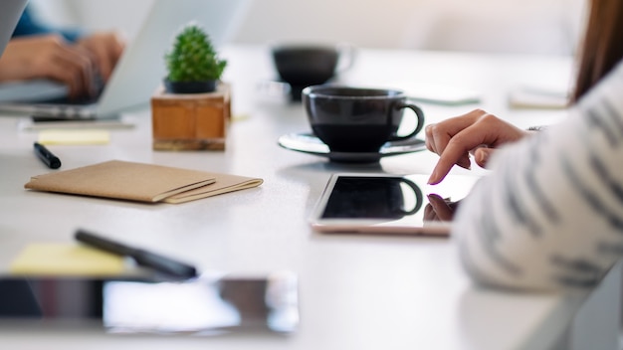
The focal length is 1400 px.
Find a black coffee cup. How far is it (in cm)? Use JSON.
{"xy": [357, 116], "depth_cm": 147.8}
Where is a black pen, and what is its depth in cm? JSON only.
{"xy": [138, 256], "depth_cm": 107.9}
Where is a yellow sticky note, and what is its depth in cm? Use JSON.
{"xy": [66, 261], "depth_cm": 108.8}
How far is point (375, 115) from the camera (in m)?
1.48
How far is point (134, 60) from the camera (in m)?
1.78
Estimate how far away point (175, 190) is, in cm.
131.0
